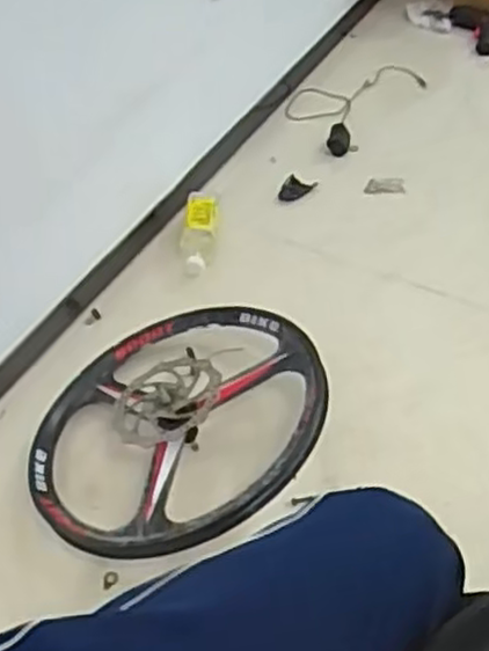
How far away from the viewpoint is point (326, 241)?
1404mm

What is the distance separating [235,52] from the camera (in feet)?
5.174

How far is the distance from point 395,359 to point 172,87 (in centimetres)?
60.3

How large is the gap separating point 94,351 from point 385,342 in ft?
1.465

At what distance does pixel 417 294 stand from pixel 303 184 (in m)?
0.354

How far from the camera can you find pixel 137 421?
1.135 metres

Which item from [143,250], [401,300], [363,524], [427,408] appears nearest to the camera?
[363,524]

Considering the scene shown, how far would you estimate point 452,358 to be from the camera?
122.4 centimetres

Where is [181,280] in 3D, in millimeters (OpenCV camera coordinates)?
(-108, -77, 1443)

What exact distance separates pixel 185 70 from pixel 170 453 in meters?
0.733

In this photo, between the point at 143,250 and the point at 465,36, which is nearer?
the point at 143,250

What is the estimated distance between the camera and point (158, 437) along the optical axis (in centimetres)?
106.5

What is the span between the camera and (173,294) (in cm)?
142.2

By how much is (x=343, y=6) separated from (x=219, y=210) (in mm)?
676

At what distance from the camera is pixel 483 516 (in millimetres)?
1055

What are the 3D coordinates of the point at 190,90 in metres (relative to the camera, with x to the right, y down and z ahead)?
(-0.095, -0.421, 1.502)

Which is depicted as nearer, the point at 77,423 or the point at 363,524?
the point at 363,524

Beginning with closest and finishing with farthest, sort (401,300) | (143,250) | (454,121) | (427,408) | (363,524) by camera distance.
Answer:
(363,524), (427,408), (401,300), (143,250), (454,121)

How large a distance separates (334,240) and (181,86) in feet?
1.254

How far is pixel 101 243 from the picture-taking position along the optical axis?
4.454ft

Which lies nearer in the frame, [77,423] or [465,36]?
[77,423]

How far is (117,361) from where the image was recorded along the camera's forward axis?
1275 mm

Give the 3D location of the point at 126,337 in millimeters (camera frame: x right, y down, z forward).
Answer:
(-178, 19, 1279)
